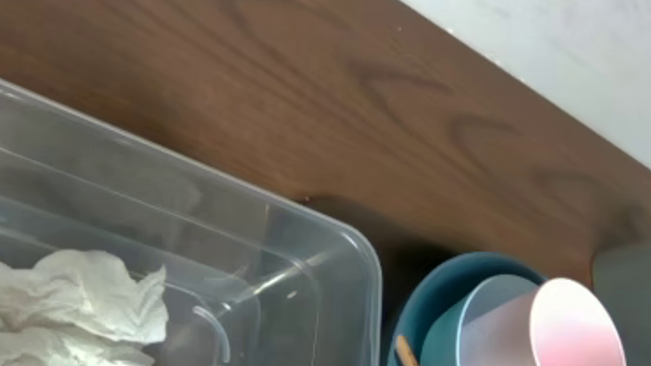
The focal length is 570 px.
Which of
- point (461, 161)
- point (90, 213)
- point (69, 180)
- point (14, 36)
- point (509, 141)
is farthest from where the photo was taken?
point (509, 141)

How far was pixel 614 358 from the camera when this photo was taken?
11.89 inches

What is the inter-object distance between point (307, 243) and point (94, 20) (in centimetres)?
18.9

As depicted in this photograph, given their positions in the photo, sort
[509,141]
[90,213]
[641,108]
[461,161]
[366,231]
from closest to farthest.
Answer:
[90,213]
[366,231]
[461,161]
[509,141]
[641,108]

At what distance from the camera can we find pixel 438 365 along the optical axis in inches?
12.04

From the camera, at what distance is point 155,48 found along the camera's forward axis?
0.336 metres

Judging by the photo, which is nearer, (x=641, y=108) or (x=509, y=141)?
(x=509, y=141)

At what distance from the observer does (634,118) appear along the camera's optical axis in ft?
1.889

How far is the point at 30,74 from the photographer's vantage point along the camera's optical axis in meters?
0.288

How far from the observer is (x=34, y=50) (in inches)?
11.62

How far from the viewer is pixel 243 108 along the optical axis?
353 millimetres

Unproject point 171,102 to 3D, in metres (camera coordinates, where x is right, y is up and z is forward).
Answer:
(-0.086, 0.044, 0.326)

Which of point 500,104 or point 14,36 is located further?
point 500,104

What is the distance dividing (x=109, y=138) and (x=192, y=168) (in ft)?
0.092

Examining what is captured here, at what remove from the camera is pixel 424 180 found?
418 millimetres

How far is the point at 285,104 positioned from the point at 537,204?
0.806 feet

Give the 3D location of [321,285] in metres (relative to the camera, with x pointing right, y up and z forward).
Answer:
(-0.002, -0.043, 0.235)

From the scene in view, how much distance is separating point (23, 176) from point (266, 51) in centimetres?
20.1

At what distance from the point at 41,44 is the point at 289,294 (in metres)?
0.181

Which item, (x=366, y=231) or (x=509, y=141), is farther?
(x=509, y=141)

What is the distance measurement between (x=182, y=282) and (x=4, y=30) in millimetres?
153

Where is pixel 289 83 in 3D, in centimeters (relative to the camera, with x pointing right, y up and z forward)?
(-2.3, 6.4, 38.3)

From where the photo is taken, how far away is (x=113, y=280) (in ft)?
0.753
